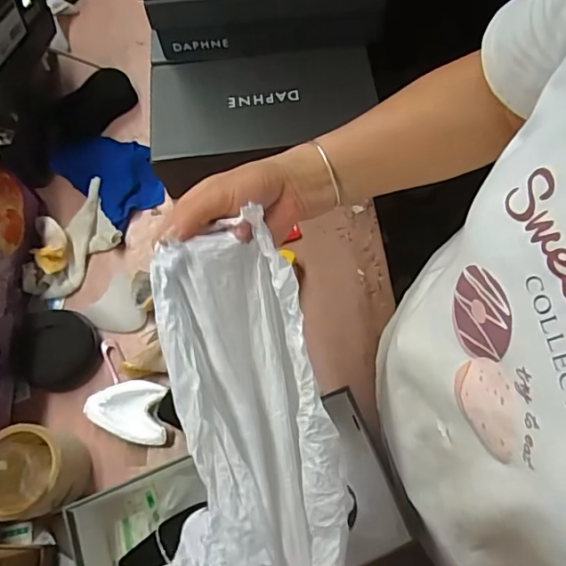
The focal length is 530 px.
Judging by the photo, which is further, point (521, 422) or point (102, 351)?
point (102, 351)

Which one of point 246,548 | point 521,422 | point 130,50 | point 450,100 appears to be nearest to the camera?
point 521,422

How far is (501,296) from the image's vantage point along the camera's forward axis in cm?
27.6

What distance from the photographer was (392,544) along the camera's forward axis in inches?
20.20

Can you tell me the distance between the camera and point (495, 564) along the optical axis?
389mm

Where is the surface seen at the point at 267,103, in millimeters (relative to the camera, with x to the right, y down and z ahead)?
(-20, -235, 682)

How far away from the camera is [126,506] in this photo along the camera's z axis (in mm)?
594

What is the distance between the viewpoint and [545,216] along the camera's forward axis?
25.0 cm

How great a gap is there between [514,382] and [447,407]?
0.287ft

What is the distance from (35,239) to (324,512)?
51.7 centimetres

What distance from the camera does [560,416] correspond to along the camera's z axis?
0.802 feet

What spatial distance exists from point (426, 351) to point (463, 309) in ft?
0.208

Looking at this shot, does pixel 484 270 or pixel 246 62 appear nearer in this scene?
pixel 484 270

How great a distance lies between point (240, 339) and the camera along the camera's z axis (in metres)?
0.380

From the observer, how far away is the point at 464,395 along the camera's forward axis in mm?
319

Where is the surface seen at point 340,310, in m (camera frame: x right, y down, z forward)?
(0.073, 0.034, 0.664)

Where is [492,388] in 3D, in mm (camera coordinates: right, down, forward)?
(118, 59, 294)

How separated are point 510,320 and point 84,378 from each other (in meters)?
0.529

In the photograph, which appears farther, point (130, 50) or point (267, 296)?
point (130, 50)

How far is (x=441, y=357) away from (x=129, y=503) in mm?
413

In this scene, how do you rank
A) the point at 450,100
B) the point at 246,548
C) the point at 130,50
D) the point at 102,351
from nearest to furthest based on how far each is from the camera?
1. the point at 246,548
2. the point at 450,100
3. the point at 102,351
4. the point at 130,50

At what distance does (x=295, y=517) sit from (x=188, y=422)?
101mm

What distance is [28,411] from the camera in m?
0.642
